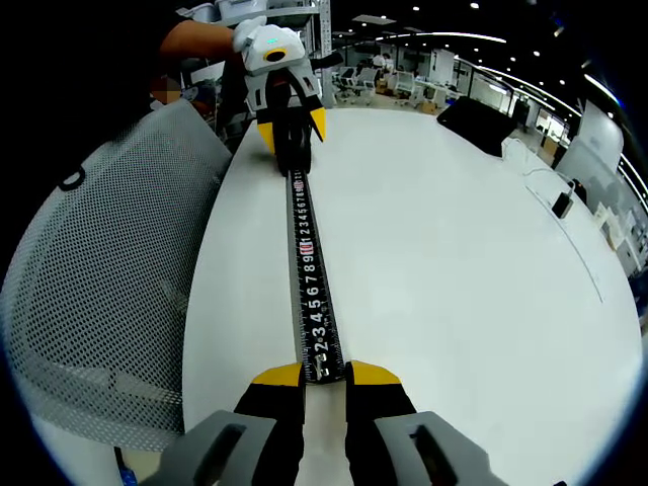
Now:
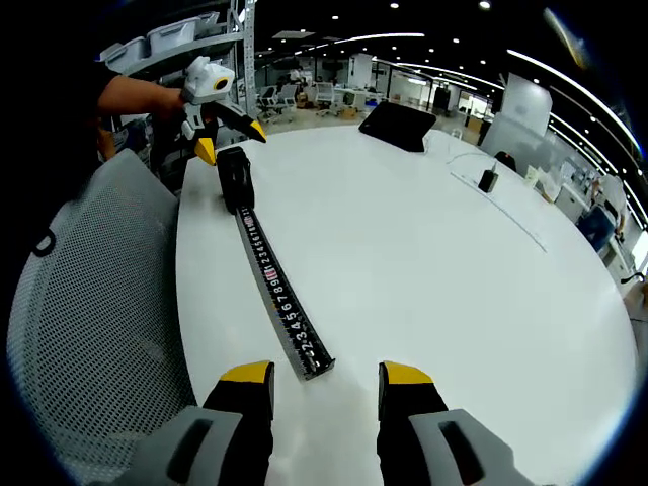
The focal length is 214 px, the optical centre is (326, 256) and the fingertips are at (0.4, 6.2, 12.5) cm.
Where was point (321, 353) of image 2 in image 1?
[334, 360]
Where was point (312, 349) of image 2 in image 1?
[326, 352]
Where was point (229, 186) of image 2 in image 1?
[283, 147]
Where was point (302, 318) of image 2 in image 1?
[326, 310]
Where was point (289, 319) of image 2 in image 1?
[310, 307]
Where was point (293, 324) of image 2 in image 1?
[313, 314]
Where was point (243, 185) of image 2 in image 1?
[300, 148]
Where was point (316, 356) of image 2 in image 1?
[327, 362]
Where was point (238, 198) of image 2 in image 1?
[293, 161]
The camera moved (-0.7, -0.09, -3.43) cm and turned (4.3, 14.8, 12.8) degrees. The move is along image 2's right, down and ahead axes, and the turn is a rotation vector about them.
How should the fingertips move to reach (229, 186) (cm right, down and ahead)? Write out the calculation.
Same point in image 1: (283, 147)
Lens distortion: too large to triangulate
Depth ≈ 27.2 cm
Right of the camera ≈ -13.8 cm
Down from the camera ≈ -9.9 cm
From the fingertips = (right, down, depth) − fingertips = (-13.8, -9.9, 27.2) − (0.4, 6.2, 12.5) = (-14.2, -16.1, 14.7) cm
Between the fingers? no
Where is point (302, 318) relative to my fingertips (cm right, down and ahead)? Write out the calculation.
Same point in image 1: (326, 310)
Lens distortion: small
Without the rotation = (326, 310) rotated by (-4.3, -14.8, -12.8) degrees = (284, 334)
Shift in x = 284 − 302 = -18 px
Pixels from centre = 284 − 326 = -42 px
Depth = (focal length × move right − pixels from centre × move ahead) / shift = (214 × (-0.7) − (-42) × (-3.43)) / (-18) = (-149.8 − 144.06) / (-18) = -293.86 / (-18) = 16.3 cm
Right of the camera ≈ -1.9 cm
Down from the camera ≈ 4.9 cm
From the fingertips = (right, down, depth) − fingertips = (-1.9, 4.9, 16.3) − (0.4, 6.2, 12.5) = (-2.3, -1.3, 3.8) cm
Between the fingers? no
